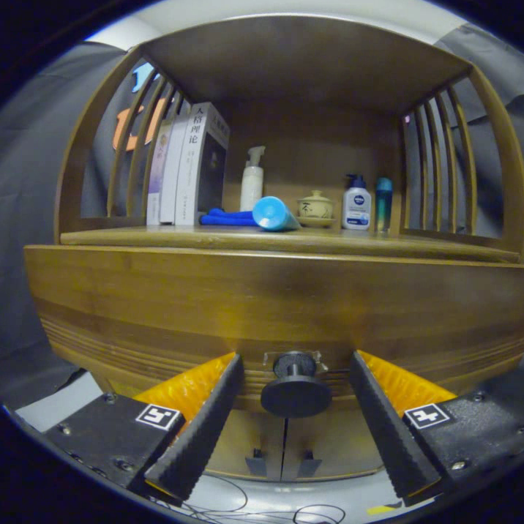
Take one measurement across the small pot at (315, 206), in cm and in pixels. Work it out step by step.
True size ≈ 6.7 cm
Edge pixels: (298, 203), (333, 205)
Apparent size = √((333 − 298)² + (205 − 203)²) = 35 px
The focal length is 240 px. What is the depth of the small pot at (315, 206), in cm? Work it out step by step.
Depth = focal length × true size ÷ apparent size = 240 × 6.7 ÷ 35 = 45.9 cm
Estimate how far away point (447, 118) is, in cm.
27.7
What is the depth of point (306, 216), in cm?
43.8
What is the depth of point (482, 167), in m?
0.60
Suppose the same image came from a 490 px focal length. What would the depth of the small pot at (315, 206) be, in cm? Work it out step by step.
Depth = focal length × true size ÷ apparent size = 490 × 6.7 ÷ 35 = 93.8 cm
